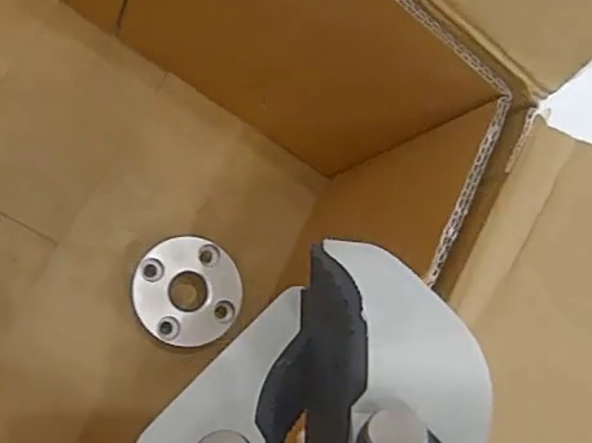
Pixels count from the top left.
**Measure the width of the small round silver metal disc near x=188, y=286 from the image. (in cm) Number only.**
5.7

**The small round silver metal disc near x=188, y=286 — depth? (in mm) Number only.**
336

